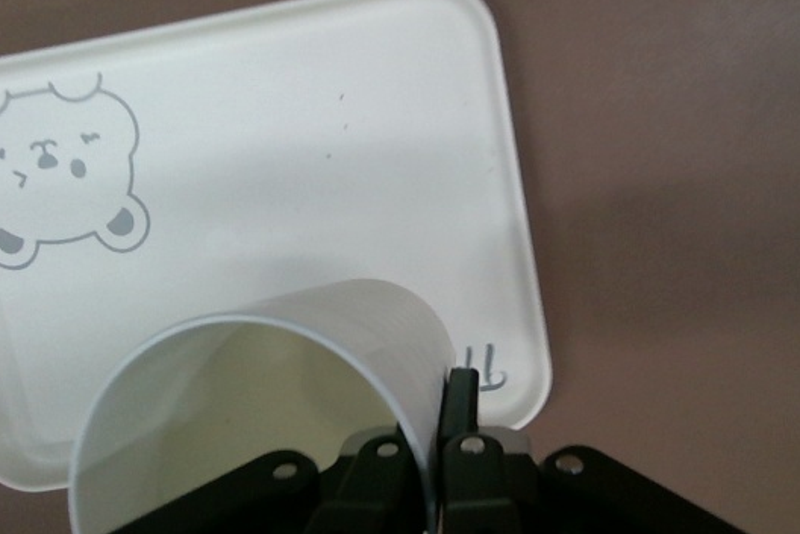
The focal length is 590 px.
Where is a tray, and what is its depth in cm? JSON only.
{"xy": [225, 161], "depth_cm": 28.9}
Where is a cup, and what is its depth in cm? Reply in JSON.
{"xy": [315, 366], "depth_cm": 19.8}
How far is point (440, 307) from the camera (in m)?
0.289
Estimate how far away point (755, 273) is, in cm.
27.8
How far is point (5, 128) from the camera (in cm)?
29.4
